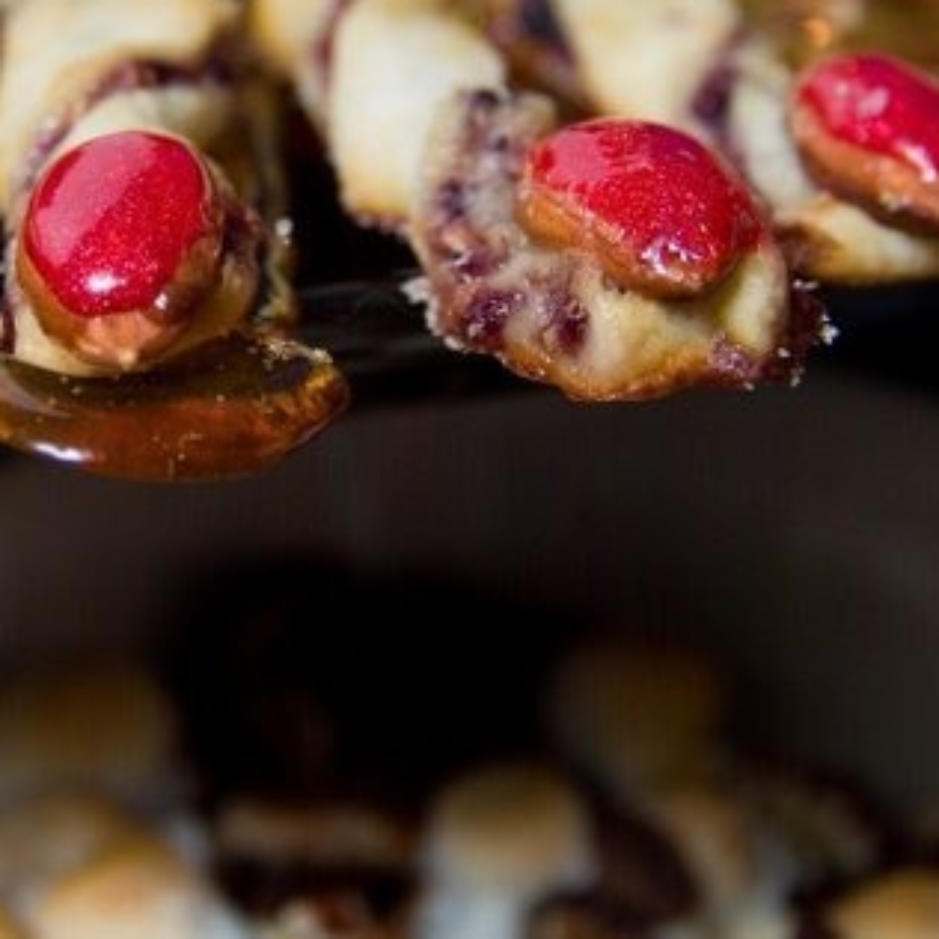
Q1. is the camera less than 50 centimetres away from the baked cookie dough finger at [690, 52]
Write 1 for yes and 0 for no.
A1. 1

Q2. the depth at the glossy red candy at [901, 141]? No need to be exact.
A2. about 29 centimetres

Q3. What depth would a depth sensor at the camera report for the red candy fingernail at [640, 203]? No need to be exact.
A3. about 27 centimetres

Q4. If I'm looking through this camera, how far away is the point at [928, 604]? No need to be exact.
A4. about 39 centimetres

